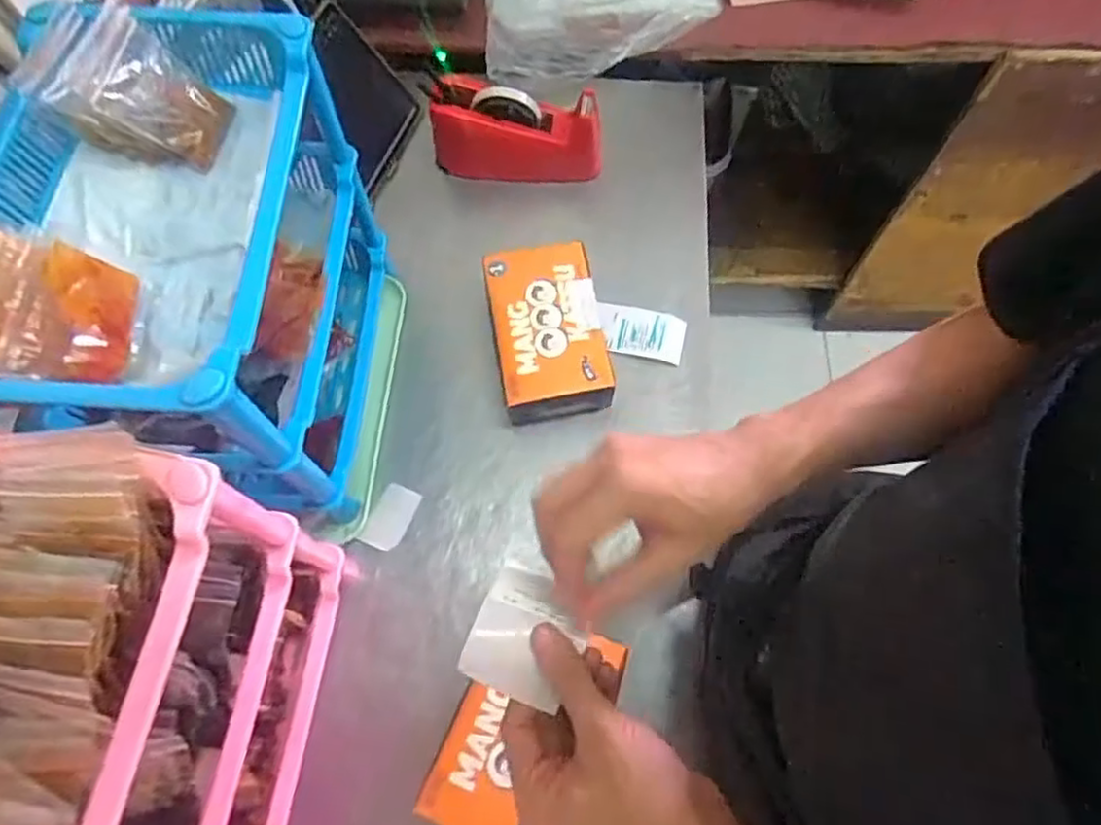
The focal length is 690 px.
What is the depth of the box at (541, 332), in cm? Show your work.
Opposite edges: (535, 246), (563, 416)
True size ≈ 18.6 cm
Apparent size = √((563 − 535)² + (416 − 246)²) = 172 px
Distance = focal length × true size / apparent size = 690 × 18.6 / 172 = 74.6 cm
